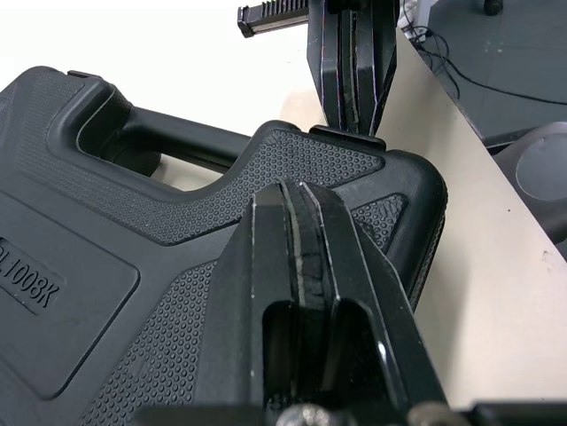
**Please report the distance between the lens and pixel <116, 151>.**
roughly 0.181 metres

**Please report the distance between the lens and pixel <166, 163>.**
roughly 0.218 metres

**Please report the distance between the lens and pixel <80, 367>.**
roughly 0.098 metres

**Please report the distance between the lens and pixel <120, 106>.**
roughly 0.173 metres

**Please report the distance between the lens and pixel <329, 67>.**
roughly 0.135 metres

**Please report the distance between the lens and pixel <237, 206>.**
roughly 0.115 metres

